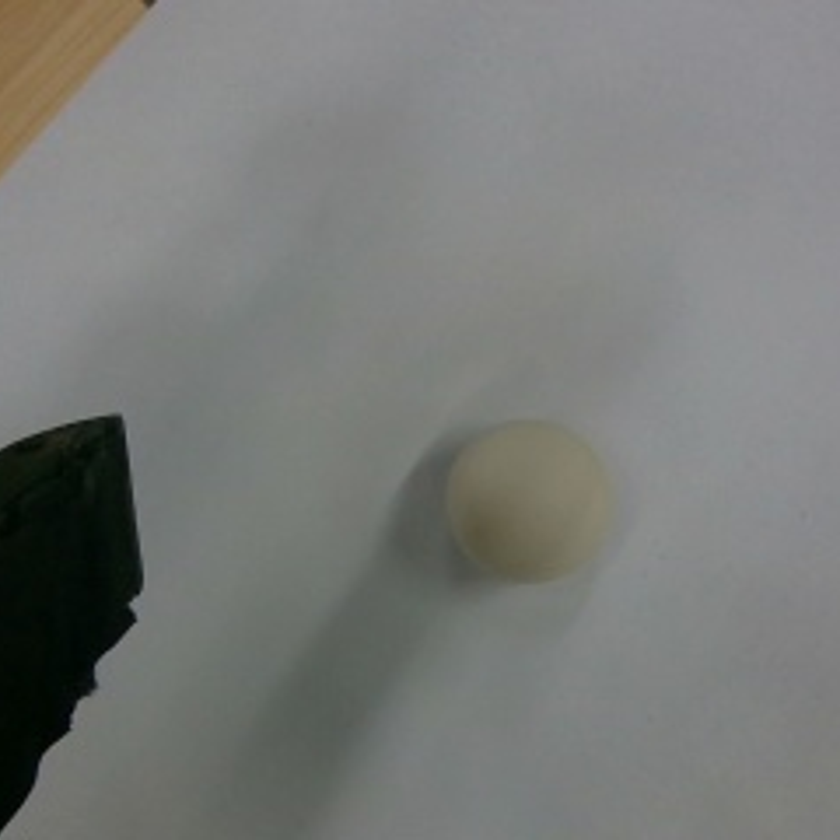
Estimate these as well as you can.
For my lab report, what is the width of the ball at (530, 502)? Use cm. 3.9 cm.
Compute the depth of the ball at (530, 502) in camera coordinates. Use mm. 171 mm.
